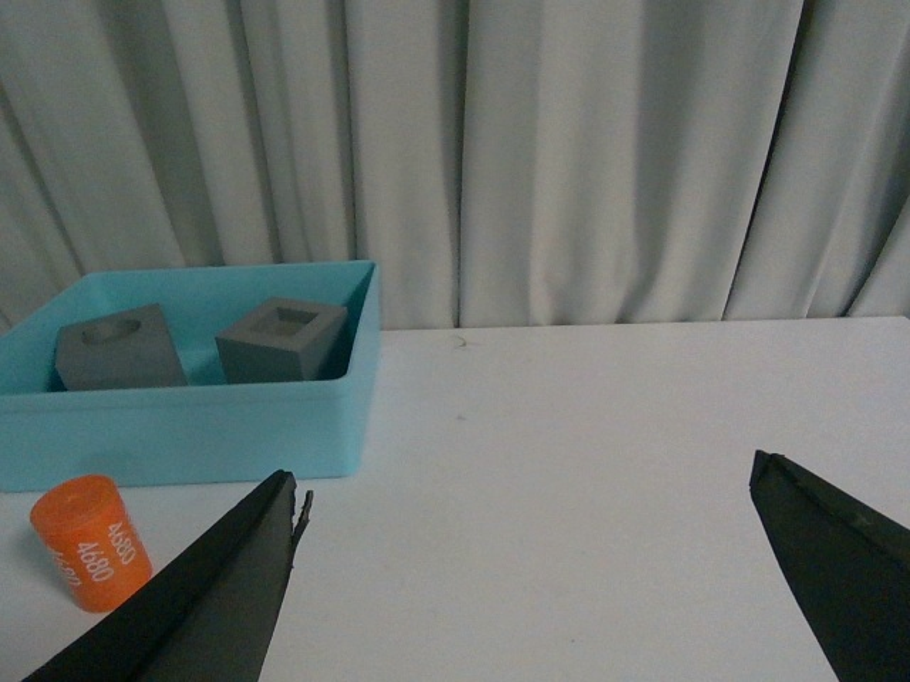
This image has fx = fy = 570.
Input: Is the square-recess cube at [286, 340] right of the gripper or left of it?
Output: left
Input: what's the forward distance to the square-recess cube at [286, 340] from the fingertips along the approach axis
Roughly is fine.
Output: approximately 36 centimetres
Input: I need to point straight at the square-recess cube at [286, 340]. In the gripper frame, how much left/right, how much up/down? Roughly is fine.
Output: 16 centimetres left; 18 centimetres down
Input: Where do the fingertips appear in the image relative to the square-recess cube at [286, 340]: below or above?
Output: below
